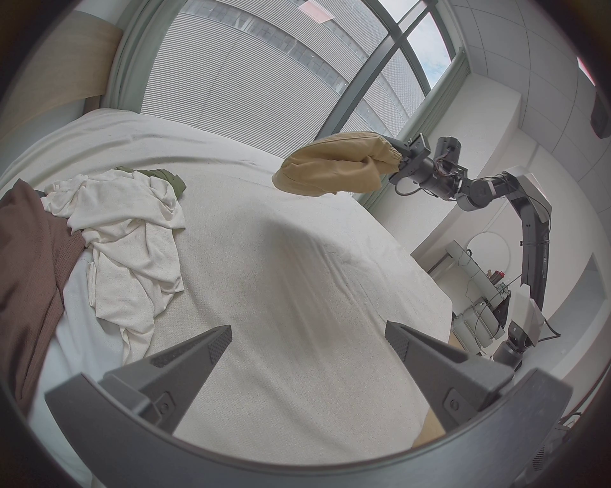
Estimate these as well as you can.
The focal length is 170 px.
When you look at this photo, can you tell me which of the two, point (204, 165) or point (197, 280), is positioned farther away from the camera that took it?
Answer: point (204, 165)
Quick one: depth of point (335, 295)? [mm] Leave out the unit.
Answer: 331
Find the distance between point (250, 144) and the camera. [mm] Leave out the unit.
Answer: 1068
